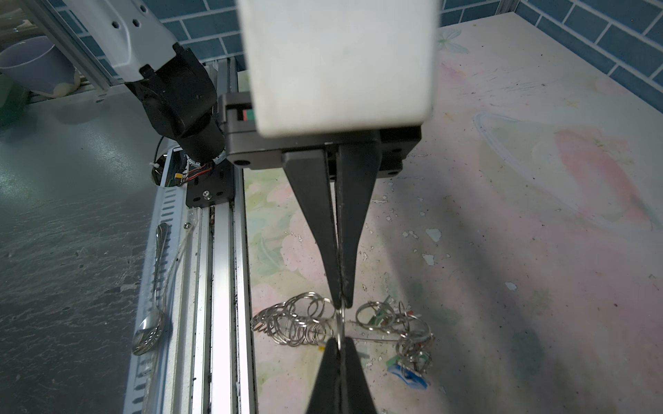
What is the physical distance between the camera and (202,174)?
37.3 centimetres

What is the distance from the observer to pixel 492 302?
0.269 metres

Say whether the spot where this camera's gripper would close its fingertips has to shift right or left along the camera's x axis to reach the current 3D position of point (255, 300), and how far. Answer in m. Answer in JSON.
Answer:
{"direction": "left", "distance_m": 0.099}

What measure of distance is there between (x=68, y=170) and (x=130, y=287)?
11.21 inches

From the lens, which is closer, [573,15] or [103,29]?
[103,29]

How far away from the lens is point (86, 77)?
51.3 centimetres

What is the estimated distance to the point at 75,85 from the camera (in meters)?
0.538

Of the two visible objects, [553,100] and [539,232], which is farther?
[553,100]

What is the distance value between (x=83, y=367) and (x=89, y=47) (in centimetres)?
59.3

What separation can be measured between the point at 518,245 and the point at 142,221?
0.530 metres

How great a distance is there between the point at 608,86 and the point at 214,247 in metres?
0.739

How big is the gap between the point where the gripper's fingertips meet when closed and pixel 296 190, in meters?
0.064

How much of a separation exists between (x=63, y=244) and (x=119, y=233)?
8.0cm

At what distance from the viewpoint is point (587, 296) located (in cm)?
26.6

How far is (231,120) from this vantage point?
0.104 meters

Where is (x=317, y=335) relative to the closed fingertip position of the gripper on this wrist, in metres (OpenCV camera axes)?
(-0.021, 0.073, 0.165)

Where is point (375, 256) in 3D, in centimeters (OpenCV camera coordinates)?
(4.9, 4.9, 30.3)

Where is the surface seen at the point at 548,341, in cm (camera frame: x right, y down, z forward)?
(22.4, 12.4, 24.7)

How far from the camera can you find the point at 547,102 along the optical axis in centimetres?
42.6

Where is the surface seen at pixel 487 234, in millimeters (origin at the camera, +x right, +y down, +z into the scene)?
(198, 22, 309)

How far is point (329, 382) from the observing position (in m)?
0.070

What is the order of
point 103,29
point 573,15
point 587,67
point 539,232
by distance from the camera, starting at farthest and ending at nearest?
point 573,15 > point 587,67 > point 539,232 > point 103,29

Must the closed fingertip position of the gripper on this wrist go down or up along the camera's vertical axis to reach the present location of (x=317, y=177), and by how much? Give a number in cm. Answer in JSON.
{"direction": "up", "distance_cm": 6.6}

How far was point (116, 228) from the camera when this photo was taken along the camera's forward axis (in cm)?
34.8

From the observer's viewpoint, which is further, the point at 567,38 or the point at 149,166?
the point at 567,38

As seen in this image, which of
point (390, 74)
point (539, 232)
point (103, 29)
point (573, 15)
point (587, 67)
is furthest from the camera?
point (573, 15)

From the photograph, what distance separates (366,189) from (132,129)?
1.844 feet
